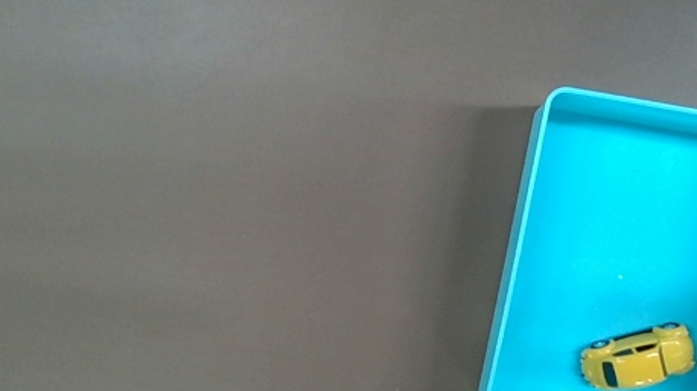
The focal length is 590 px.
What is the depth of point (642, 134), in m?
0.55
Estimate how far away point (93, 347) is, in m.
0.61
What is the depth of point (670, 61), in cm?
53.6
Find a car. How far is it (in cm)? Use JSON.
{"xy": [641, 358], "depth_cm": 54.4}
